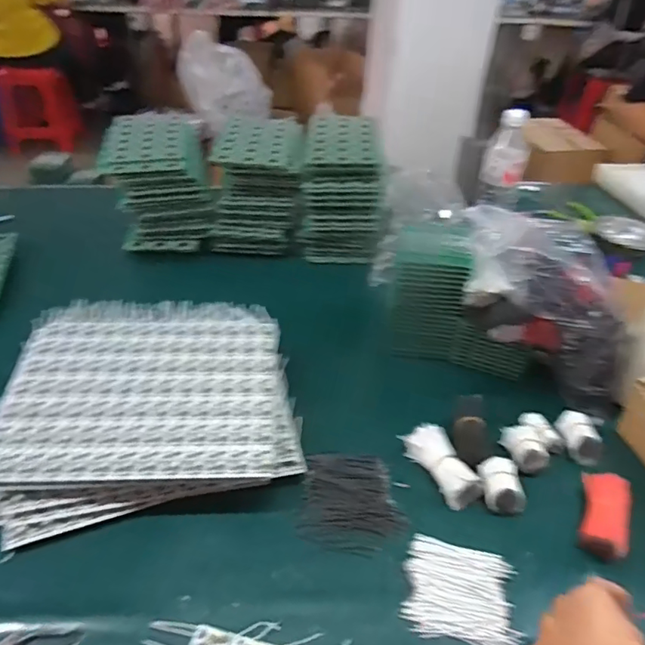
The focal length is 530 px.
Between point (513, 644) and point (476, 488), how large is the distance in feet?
0.50

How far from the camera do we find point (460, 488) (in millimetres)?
561

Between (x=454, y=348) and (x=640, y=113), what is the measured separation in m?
1.17

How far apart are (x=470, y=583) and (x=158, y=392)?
15.06 inches

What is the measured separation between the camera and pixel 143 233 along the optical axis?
2.877ft

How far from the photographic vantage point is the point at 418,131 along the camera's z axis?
6.095 feet

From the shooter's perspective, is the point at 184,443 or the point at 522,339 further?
the point at 522,339

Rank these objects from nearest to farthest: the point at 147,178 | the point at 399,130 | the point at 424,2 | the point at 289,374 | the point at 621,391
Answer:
1. the point at 621,391
2. the point at 147,178
3. the point at 289,374
4. the point at 424,2
5. the point at 399,130

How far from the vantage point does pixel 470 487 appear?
0.56 meters

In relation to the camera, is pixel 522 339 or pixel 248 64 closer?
pixel 522 339

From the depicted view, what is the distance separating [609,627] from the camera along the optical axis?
0.35 meters

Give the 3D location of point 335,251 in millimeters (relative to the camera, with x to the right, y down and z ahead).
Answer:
(23, -124, 918)

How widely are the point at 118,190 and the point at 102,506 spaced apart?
497 millimetres

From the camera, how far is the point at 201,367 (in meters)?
0.64

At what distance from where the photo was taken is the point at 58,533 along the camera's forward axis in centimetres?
52.5

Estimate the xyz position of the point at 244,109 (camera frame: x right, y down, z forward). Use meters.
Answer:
(-0.312, -0.852, 2.123)

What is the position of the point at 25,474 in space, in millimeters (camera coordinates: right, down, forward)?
(-295, 151, 523)

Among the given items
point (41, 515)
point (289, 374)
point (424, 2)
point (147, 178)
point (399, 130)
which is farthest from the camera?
point (399, 130)

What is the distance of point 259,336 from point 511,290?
316 mm

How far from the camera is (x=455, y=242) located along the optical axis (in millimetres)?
705

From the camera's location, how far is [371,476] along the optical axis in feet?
1.94

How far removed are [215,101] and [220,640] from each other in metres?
1.98

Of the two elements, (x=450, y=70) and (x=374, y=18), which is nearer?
(x=450, y=70)
